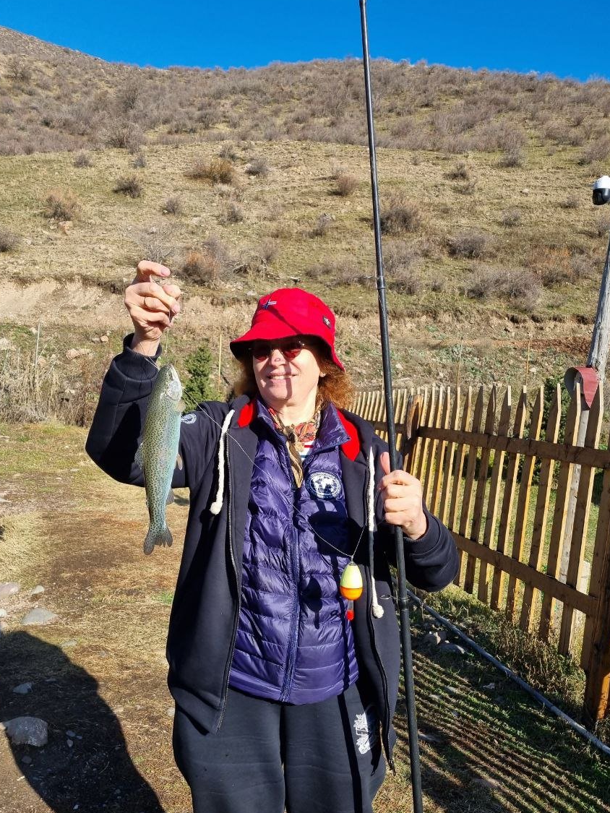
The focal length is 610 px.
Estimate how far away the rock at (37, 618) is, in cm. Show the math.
Edges: (21, 619), (58, 617)
Real size ≈ 30.4 cm
Size in pixels = √((58 − 21)² + (619 − 617)²) = 37 px
Distance from the camera = focal length × real size ÷ size in pixels = 610 × 30.4 ÷ 37 = 501.2 cm
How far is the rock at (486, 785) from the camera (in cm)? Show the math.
Edges: (472, 779), (500, 787)
Real size ≈ 15.8 cm
Size in pixels = √((500 − 472)² + (787 − 779)²) = 29 px
Distance from the camera = focal length × real size ÷ size in pixels = 610 × 15.8 ÷ 29 = 332.3 cm
